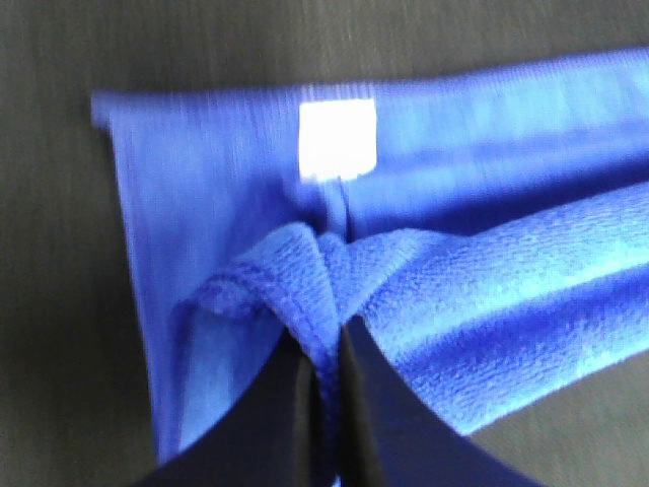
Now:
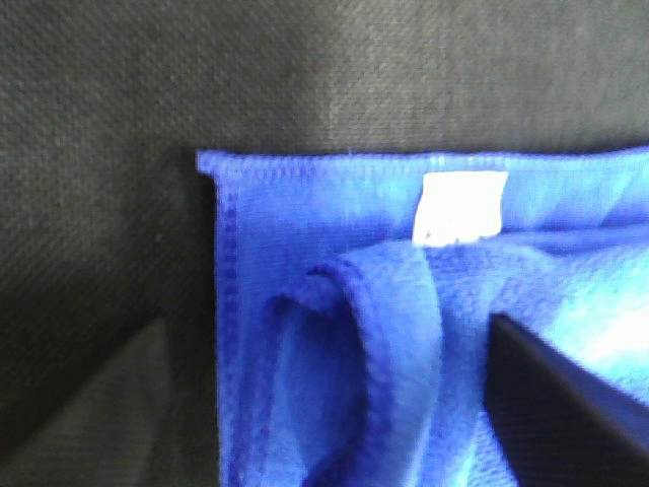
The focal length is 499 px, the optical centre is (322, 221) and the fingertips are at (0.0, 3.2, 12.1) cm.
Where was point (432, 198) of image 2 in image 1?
[311, 130]
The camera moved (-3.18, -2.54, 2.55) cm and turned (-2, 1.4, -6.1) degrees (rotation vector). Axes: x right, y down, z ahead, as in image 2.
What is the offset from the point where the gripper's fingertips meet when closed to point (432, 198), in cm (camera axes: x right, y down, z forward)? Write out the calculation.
Match in image 1: (311, 130)
Lens distortion: small
With the camera's turn undone = (311, 130) rotated by (2, -1.4, 6.1) degrees = (309, 111)
Shift in x = 309 - 432 = -123 px
Pixels from centre = 309 - 322 = -13 px
Depth = (focal length · move right - pixels from centre · move ahead) / shift = (499 · (-3.18) - (-13) · 2.55) / (-123) = (-1586.82 - (-33.15)) / (-123) = -1553.67 / (-123) = 12.6 cm
Right of the camera = (x - centre x) · depth / focal length = (432 - 322) · 12.6 / 499 = 2.8 cm
Down from the camera = (y - centre y) · depth / focal length = (198 - 221) · 12.6 / 499 = -0.6 cm
From the fingertips = (right, down, depth) - fingertips = (2.8, -0.6, 12.6) - (0.0, 3.2, 12.1) = (2.8, -3.8, 0.5) cm
Between the fingers? no
